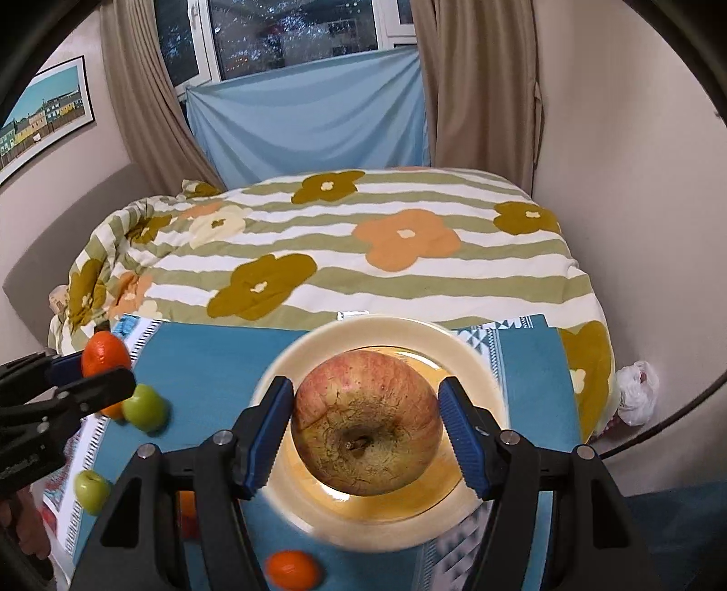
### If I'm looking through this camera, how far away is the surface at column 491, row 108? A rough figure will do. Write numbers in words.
ninety-four centimetres

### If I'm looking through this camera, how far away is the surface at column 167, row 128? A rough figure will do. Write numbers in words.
one hundred two centimetres

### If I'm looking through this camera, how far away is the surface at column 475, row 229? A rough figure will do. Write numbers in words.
seventy-two centimetres

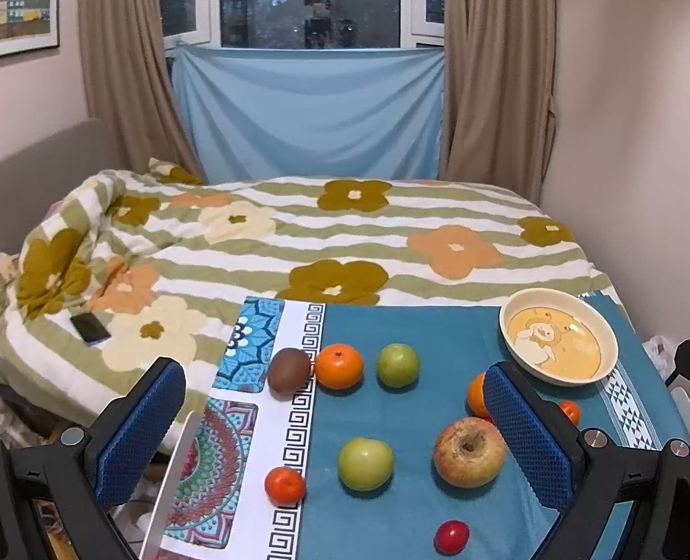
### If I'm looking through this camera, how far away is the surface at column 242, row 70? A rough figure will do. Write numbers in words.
one hundred thirty-eight centimetres

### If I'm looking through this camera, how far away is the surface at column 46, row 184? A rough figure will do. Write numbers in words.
ninety-five centimetres

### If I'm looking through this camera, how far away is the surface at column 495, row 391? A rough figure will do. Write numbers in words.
eleven centimetres

